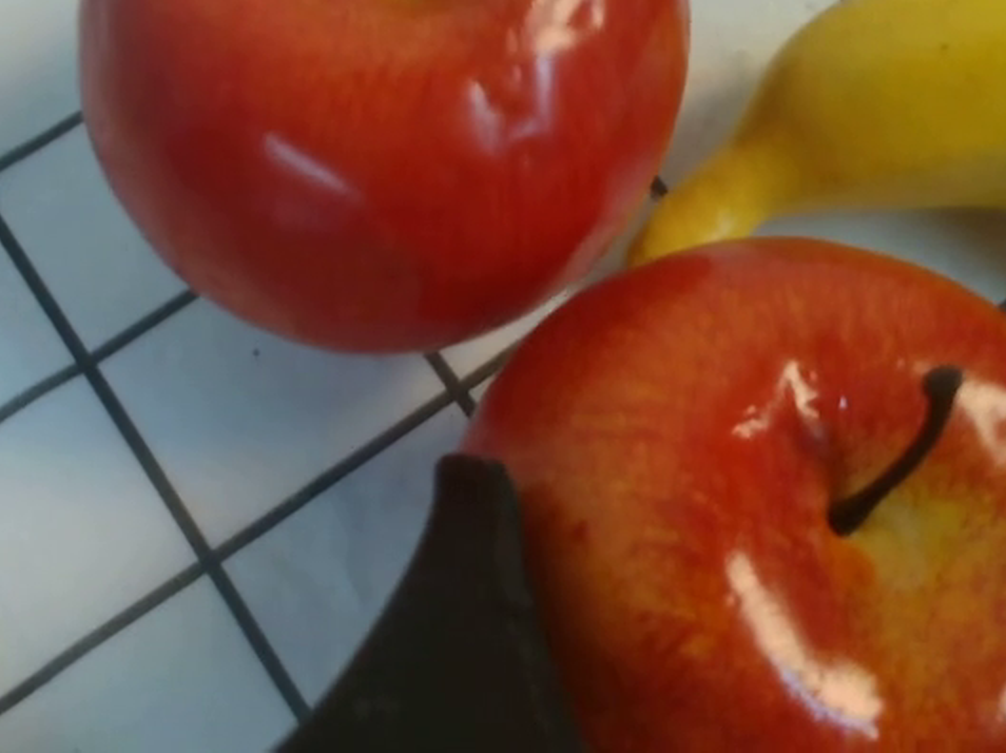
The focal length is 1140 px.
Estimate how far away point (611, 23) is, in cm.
12.9
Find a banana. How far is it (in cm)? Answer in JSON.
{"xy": [890, 101], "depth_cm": 16.1}
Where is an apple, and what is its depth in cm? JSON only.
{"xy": [383, 67], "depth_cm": 12.3}
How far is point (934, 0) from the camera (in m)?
0.16
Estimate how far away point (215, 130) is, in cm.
12.7
